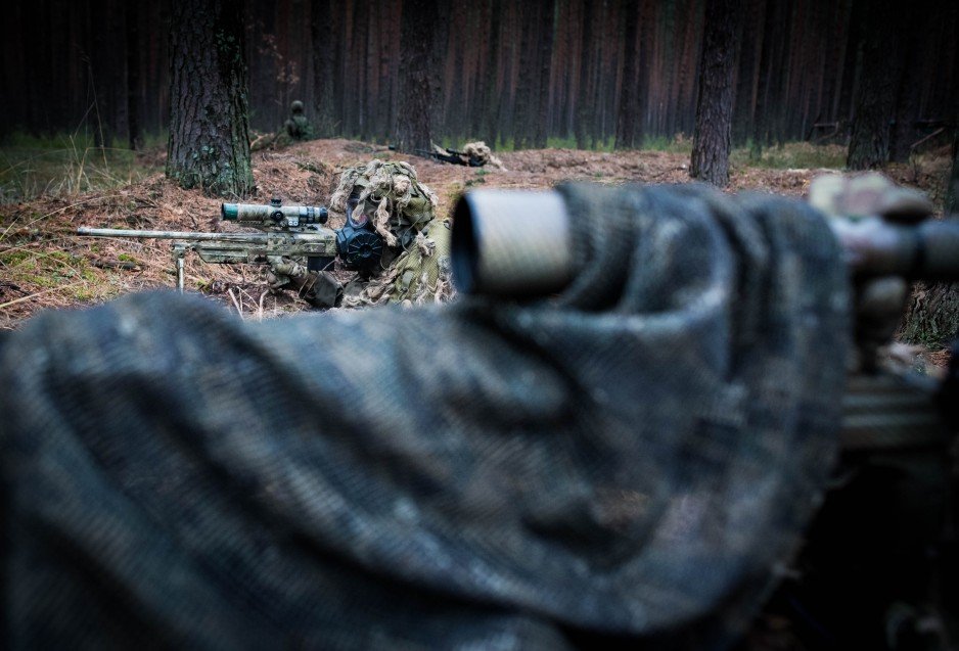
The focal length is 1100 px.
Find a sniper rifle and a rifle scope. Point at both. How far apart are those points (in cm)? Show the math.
Sniper rifle: at (270, 238), depth ~ 349.1 cm
Rifle scope: at (274, 214), depth ~ 347.1 cm
Offset in the image plane ~ 7.8 cm
Depth offset = 349.1 - 347.1 = 2.0 cm
Straight-line distance = sqrt(offset in the image plane**2 + depth offset**2) = sqrt(7.8**2 + 2.0**2) = 8.1 cm
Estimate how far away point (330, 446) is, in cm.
155.7
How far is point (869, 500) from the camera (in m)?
1.65
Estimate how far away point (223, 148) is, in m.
4.23
